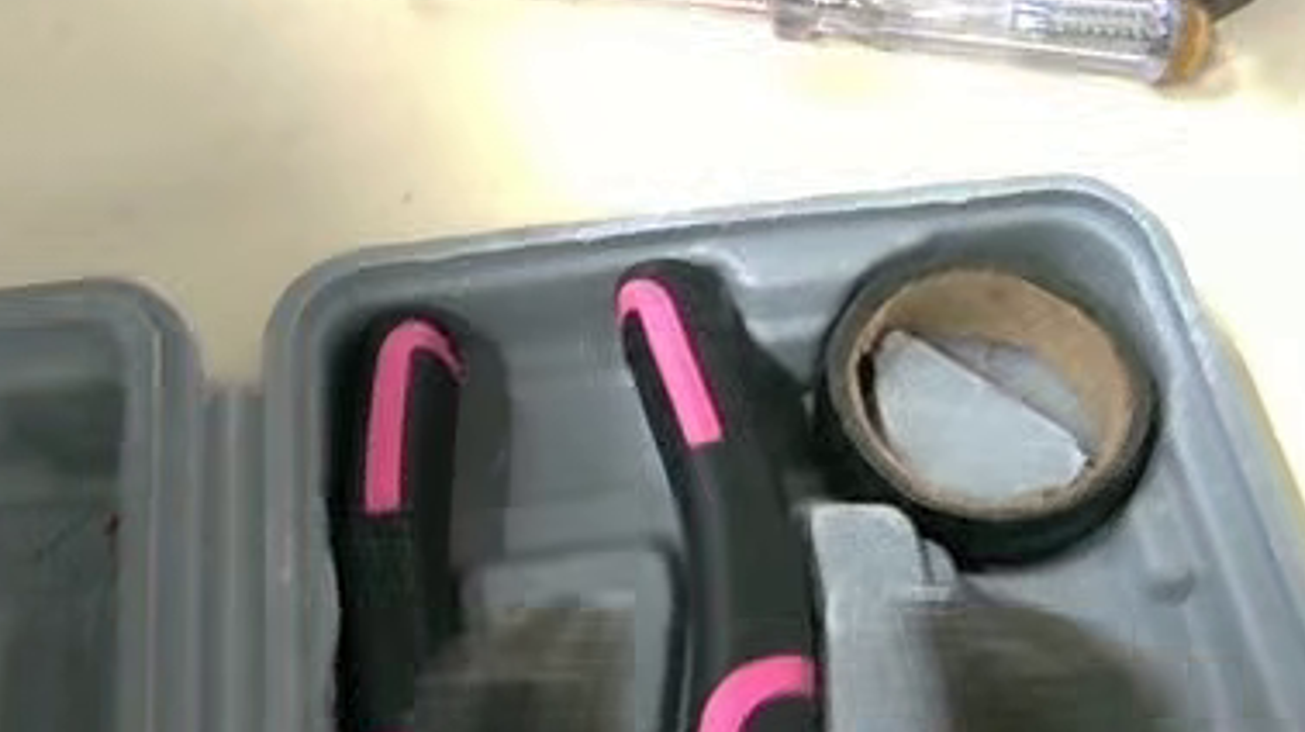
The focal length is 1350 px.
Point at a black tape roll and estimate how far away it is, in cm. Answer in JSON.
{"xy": [937, 302], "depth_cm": 17.7}
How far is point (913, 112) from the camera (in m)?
0.212
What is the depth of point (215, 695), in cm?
15.3
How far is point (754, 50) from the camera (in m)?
0.219
